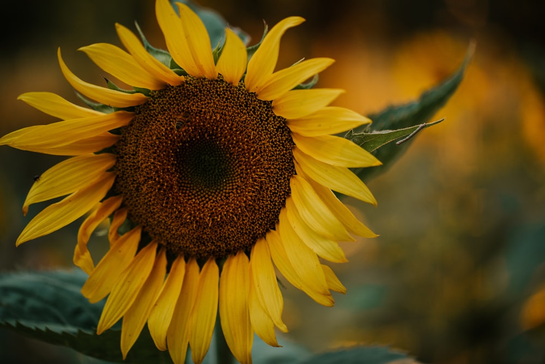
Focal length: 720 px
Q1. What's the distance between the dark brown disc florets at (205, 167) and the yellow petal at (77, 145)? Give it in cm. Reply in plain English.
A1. Estimated: 7.4cm.

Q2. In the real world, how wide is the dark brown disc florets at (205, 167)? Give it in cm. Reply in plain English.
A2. About 10.1cm, judging by the image.

